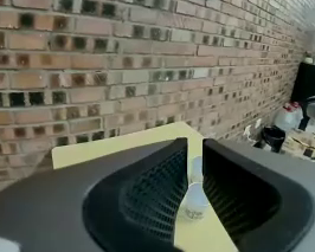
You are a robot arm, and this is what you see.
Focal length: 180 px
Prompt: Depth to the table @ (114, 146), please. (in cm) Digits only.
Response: 74.0

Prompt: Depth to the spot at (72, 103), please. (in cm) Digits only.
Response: 62.0

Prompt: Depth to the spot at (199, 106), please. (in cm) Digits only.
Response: 100.8

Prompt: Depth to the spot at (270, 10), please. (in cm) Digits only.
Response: 96.2

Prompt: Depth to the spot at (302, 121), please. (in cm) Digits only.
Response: 195.1

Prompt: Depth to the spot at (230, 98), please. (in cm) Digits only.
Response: 116.5

